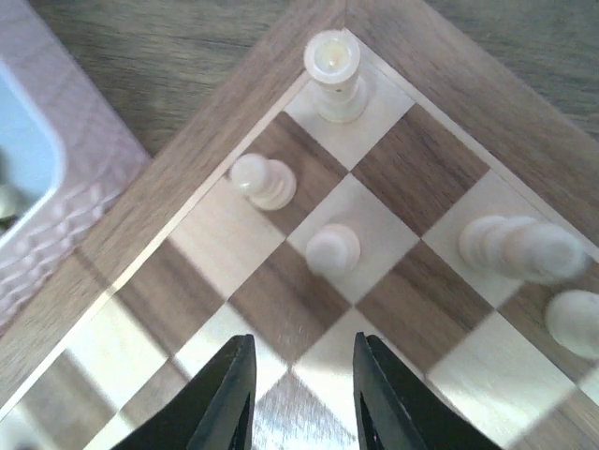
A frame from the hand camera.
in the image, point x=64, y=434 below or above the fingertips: below
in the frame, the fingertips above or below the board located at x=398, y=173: below
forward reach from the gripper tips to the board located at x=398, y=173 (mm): 40
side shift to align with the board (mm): 30 to the right
